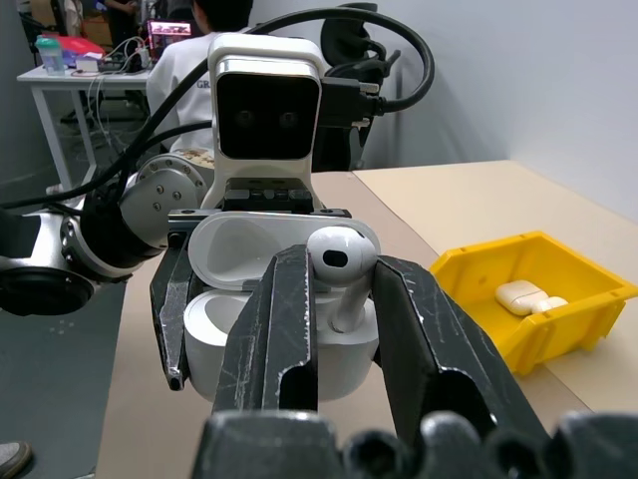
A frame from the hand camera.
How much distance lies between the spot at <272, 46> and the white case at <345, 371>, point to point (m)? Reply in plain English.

The spot at <272, 46> and the white case at <345, 371> are 0.118 m apart.

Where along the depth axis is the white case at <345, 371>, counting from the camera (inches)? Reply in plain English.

The white case at <345, 371> sits 4.4 in from the camera.

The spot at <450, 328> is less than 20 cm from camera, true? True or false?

True.

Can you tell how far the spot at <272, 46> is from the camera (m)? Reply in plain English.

In camera coordinates, the spot at <272, 46> has a depth of 0.147 m.

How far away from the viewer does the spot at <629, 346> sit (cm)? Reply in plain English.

From where the picture was taken, the spot at <629, 346> is about 37.2 cm away.

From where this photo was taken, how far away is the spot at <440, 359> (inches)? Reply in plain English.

Along the camera's viewing axis, the spot at <440, 359> is 2.4 in out.

